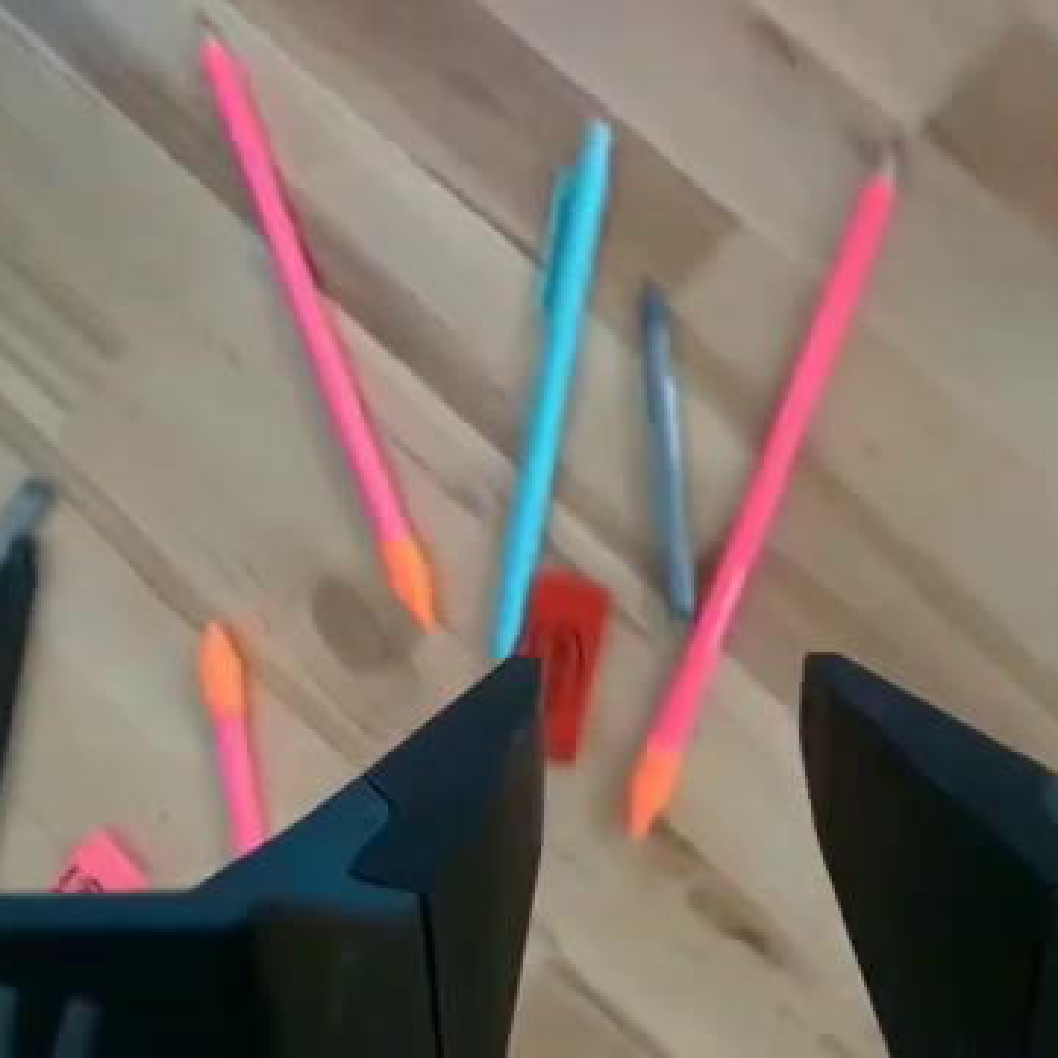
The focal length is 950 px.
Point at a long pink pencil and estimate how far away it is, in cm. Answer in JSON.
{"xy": [665, 753], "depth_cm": 25.1}
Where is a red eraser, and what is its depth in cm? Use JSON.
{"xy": [565, 627], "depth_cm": 25.6}
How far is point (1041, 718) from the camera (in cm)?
24.0
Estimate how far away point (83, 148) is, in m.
0.280
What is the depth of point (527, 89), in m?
0.259
